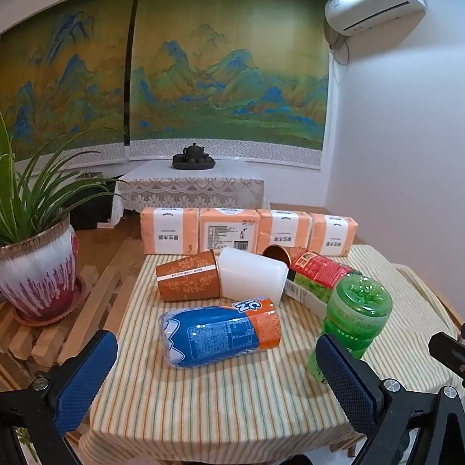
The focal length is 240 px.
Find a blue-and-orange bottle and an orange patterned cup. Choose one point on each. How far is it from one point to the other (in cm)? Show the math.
Blue-and-orange bottle: at (222, 335), depth ≈ 23.7 cm
Orange patterned cup: at (187, 275), depth ≈ 33.1 cm
Offset across the image ≈ 7.1 cm
Depth offset = 33.1 − 23.7 = 9.4 cm
Distance = √(offset across the image² + depth offset²) = √(7.1² + 9.4²) = 11.8 cm
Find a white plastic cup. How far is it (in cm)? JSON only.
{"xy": [252, 276], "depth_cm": 32.5}
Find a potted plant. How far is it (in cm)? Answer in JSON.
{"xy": [31, 276], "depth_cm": 25.2}
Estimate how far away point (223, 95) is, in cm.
146.5
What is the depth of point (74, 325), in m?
0.33
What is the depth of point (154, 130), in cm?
157.4
